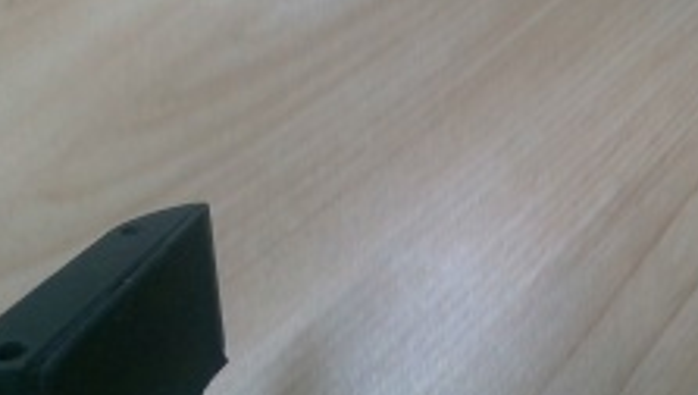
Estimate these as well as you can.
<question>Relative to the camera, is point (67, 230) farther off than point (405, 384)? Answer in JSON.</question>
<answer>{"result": true}</answer>
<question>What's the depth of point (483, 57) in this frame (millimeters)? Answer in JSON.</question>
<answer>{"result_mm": 156}</answer>
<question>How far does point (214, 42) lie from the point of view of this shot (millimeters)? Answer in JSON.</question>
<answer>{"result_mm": 167}</answer>
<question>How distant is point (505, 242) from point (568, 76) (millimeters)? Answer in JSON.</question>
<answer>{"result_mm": 44}</answer>
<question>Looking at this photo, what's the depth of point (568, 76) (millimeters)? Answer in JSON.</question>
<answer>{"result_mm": 151}</answer>
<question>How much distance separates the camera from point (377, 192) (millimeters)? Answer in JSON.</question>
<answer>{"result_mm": 145}</answer>
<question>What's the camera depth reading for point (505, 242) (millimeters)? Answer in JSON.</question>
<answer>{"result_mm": 137}</answer>
